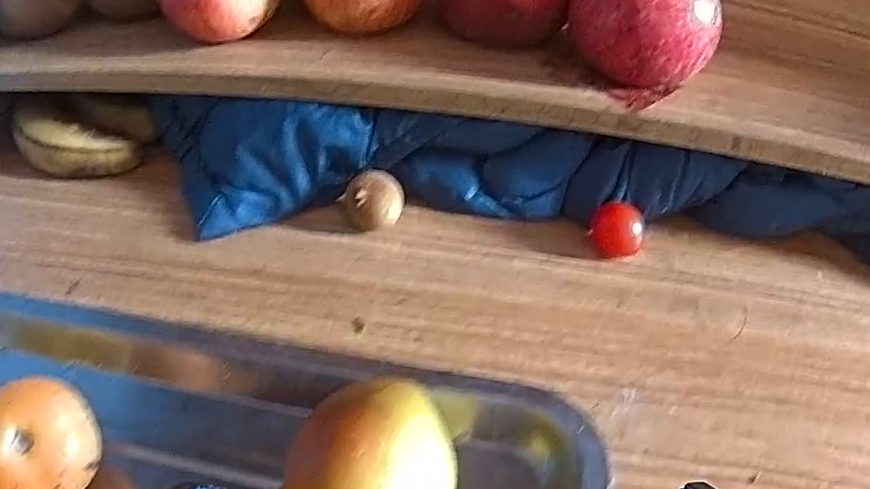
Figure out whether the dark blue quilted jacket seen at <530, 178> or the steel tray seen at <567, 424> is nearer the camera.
steel tray
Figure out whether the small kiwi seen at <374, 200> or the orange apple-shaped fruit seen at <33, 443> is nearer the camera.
orange apple-shaped fruit
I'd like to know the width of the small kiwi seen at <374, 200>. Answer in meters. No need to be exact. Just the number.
0.03
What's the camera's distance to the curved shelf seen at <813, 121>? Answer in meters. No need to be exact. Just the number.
0.30
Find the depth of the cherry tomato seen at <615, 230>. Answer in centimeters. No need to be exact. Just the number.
32
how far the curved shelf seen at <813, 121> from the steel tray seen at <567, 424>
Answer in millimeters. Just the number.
196
